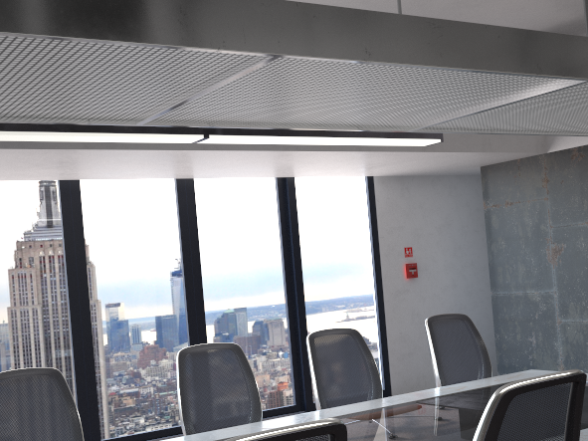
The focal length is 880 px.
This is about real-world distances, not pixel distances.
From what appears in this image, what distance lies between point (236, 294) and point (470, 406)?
188 inches

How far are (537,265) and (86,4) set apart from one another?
23.4 ft

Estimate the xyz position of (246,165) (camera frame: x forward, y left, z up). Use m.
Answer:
(8.08, 0.43, 0.49)

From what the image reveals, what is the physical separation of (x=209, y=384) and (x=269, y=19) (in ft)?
8.57

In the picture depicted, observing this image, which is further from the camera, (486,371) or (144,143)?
(144,143)

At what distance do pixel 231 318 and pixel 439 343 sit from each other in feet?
11.9

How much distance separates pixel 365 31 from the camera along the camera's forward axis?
3.28m

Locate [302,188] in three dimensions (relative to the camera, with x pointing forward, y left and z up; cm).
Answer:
(960, -10, 34)

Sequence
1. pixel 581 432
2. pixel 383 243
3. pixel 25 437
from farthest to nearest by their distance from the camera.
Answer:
pixel 383 243, pixel 25 437, pixel 581 432

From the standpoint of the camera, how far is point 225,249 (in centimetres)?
912

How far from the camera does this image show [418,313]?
402 inches

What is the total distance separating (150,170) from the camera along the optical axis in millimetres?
7920

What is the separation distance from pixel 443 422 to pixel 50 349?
192 inches

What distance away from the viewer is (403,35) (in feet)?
11.1

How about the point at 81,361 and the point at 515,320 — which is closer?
the point at 81,361

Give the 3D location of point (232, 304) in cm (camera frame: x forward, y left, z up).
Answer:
(910, 63, -86)

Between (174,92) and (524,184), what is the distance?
6.23 meters

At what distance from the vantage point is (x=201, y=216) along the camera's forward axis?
355 inches

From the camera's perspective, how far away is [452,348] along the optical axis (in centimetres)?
589

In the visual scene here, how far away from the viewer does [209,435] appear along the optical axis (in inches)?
177

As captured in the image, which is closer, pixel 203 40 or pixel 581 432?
pixel 203 40

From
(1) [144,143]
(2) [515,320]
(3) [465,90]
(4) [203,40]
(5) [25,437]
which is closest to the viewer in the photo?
(4) [203,40]

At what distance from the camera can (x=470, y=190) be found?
425 inches
